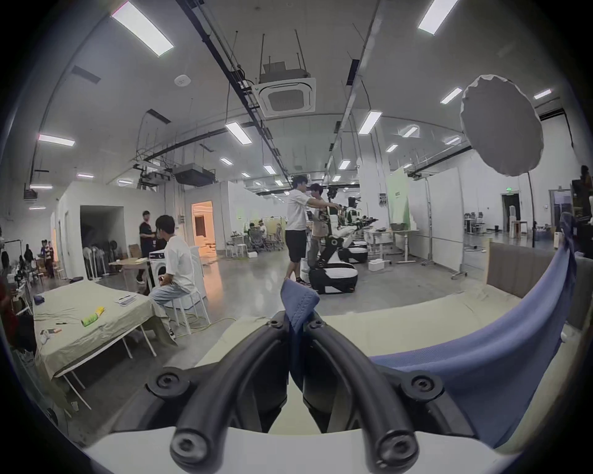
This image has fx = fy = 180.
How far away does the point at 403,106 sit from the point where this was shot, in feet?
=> 15 ft.
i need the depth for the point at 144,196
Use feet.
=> 17 ft.
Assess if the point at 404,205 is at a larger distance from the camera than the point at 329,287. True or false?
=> True.
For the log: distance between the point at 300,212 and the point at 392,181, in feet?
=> 10 ft.
